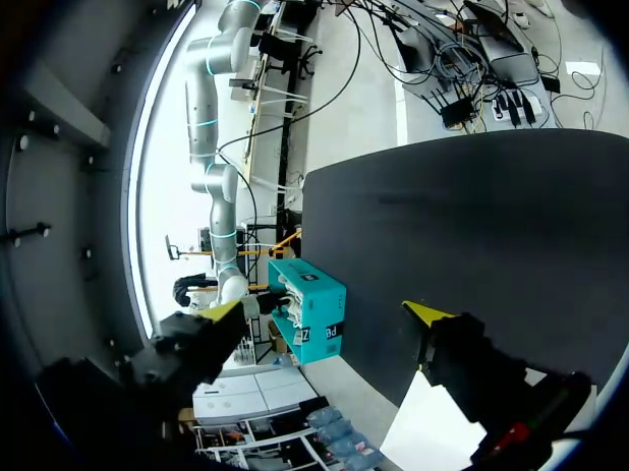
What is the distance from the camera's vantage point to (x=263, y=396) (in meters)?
2.459

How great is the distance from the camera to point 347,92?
1.875 meters

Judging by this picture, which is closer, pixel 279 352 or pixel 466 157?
pixel 466 157

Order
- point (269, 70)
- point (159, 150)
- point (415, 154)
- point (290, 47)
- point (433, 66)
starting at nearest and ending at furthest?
point (415, 154) → point (433, 66) → point (290, 47) → point (159, 150) → point (269, 70)

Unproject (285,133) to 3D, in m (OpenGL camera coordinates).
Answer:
(-0.519, 1.775, -3.428)

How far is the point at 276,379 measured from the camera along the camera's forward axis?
2.868 meters

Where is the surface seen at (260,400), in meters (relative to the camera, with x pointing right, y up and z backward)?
(-0.812, -2.406, -2.359)

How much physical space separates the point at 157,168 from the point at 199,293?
204.1 cm

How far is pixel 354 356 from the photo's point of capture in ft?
2.090

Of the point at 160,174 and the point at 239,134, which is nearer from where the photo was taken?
the point at 160,174

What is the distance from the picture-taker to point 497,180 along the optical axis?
0.845 feet

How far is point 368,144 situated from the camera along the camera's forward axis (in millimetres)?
1658

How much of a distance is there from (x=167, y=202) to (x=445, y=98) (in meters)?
3.500

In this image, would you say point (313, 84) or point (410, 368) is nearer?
point (410, 368)

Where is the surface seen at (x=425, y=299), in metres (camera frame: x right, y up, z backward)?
(0.241, -0.142, -0.407)

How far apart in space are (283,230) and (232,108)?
2.264m

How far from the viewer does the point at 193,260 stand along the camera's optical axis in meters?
2.982

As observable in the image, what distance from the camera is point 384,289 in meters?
0.527

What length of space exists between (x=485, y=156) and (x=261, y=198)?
3327 millimetres

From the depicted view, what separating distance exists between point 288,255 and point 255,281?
31.65 inches

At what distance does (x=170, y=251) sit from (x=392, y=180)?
2.559 metres

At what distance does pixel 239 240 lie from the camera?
2.892 meters

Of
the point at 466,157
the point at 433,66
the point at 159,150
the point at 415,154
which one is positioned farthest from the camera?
the point at 159,150
